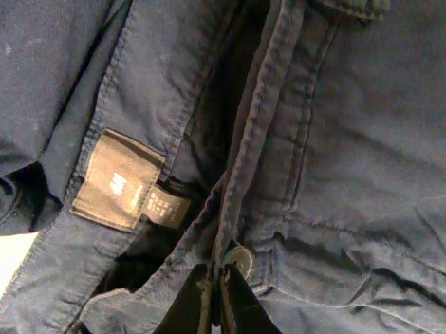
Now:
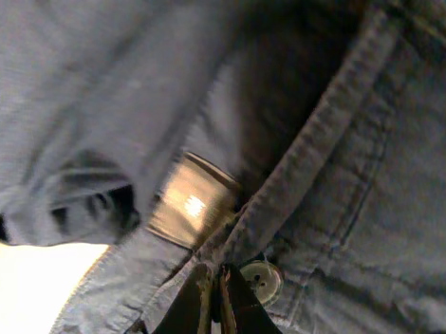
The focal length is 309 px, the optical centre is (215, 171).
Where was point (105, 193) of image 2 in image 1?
[5, 176]
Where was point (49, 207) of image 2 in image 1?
out of view
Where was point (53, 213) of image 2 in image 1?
out of view
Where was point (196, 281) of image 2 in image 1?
on the gripper
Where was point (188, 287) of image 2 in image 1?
on the gripper
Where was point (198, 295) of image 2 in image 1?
on the gripper
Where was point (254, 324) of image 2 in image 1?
on the gripper
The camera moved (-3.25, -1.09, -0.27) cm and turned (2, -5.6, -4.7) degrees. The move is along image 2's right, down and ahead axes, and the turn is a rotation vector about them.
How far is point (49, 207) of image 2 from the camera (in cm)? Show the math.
Match in image 1: out of view, so can't triangulate
Estimated depth ≈ 16.6 cm
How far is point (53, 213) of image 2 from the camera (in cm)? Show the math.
Match in image 1: out of view, so can't triangulate
Estimated depth ≈ 16.8 cm
